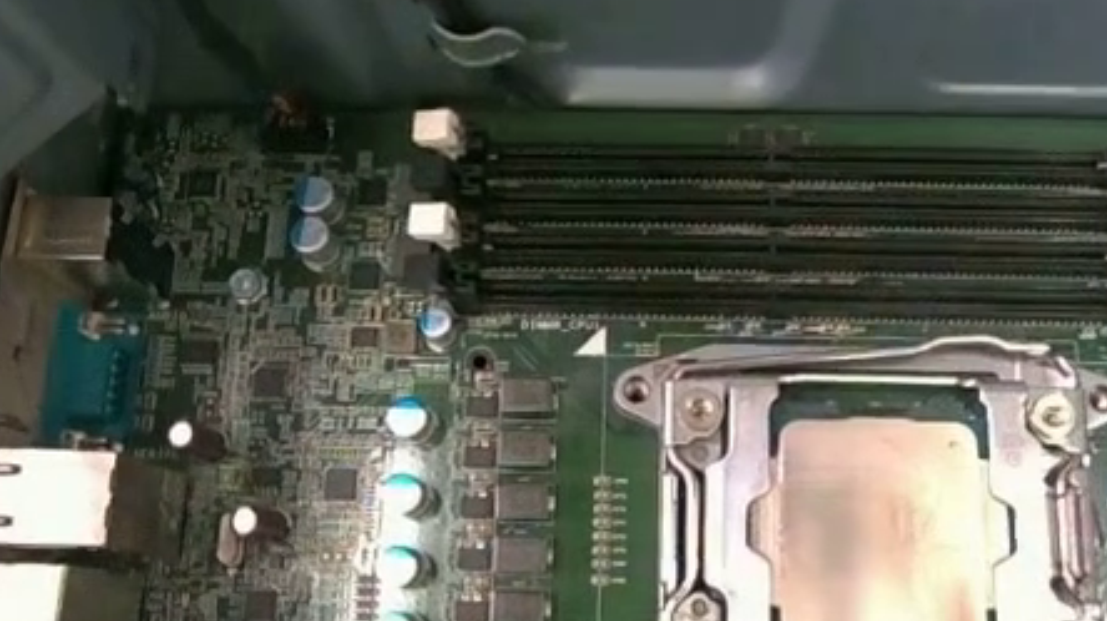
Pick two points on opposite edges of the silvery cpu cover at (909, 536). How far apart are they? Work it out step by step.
True span ≈ 8.3 cm
Opposite edges: (661, 547), (1095, 529)
Apparent span = sqrt((1095 - 661)^2 + (547 - 529)^2) = 434 px
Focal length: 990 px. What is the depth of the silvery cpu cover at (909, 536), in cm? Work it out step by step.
Distance from the camera = focal length * true span / apparent span = 990 * 8.3 / 434 = 18.9 cm
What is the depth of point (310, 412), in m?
0.201
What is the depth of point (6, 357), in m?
0.179
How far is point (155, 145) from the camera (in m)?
0.214
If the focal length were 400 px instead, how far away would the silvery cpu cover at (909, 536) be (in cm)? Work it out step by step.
Distance from the camera = focal length * true span / apparent span = 400 * 8.3 / 434 = 7.6 cm
